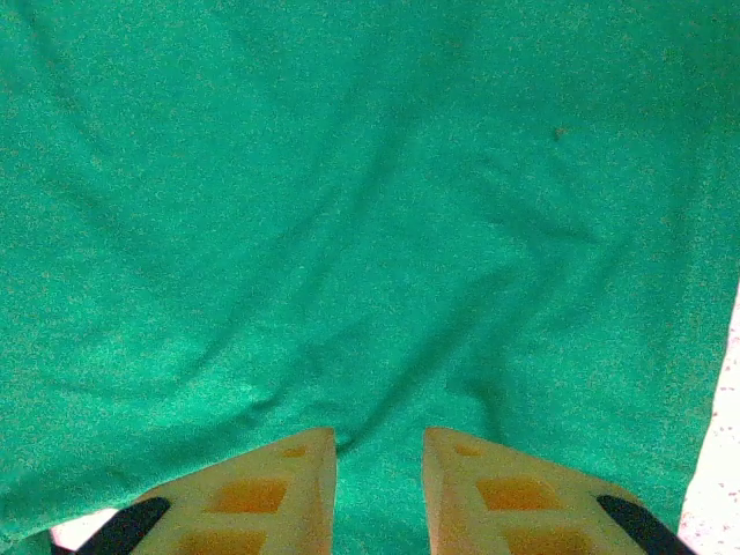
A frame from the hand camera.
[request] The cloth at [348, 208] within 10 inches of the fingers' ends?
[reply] Yes
